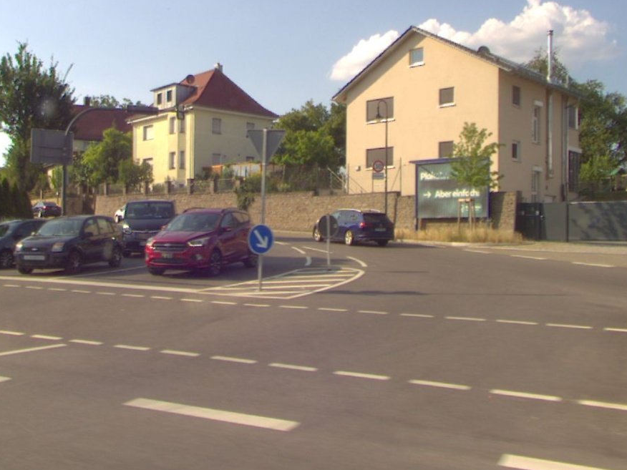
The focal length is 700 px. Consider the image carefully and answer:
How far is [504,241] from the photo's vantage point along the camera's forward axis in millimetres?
30144

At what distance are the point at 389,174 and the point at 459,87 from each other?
613cm

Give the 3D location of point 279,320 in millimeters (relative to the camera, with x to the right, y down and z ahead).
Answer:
(-522, 1216, 10431)

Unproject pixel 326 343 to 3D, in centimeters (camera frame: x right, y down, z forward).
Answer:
(13, 126, 867)

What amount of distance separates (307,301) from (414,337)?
3863mm

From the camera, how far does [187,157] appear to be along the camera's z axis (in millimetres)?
55771

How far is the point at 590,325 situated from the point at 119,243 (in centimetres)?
1409

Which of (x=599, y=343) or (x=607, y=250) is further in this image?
(x=607, y=250)

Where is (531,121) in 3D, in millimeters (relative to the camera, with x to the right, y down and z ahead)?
(11853, -6056, 41255)

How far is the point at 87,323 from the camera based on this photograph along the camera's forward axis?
32.5 feet

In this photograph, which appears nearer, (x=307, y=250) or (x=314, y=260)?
(x=314, y=260)

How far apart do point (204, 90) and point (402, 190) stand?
2243cm

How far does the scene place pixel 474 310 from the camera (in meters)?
11.7

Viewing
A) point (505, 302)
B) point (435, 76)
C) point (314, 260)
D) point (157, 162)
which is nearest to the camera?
point (505, 302)

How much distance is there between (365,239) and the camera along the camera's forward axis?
28433mm

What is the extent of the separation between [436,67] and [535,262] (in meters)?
20.1

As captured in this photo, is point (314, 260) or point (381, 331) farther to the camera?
point (314, 260)

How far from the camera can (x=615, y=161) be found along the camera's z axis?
66.8m

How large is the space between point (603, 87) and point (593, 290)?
6848cm

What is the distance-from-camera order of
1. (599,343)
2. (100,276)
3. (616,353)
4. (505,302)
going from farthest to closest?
(100,276)
(505,302)
(599,343)
(616,353)

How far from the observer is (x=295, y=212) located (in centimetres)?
4306

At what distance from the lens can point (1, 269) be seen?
1944cm

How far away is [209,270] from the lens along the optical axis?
1729 centimetres
